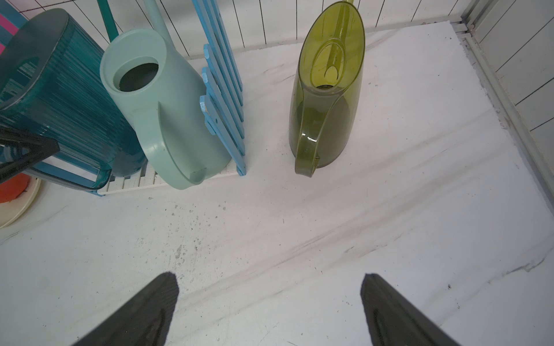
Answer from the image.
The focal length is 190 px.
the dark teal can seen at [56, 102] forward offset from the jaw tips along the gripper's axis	19.1 cm
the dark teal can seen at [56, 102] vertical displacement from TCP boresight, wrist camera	up: 5.3 cm
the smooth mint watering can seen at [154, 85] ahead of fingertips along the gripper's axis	15.8 cm
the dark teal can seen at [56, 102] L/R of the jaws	left
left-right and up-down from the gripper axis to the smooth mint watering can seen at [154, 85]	left: 12.5 cm, then up: 7.3 cm
